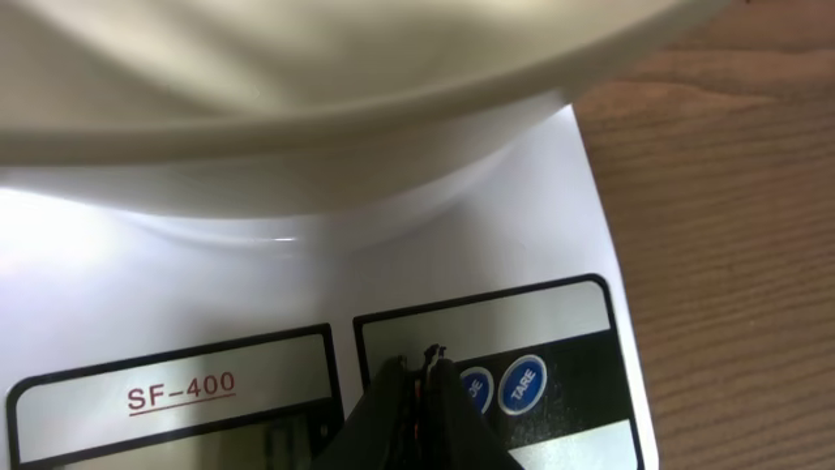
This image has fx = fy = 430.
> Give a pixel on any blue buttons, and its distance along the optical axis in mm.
<522, 383>, 107 mm
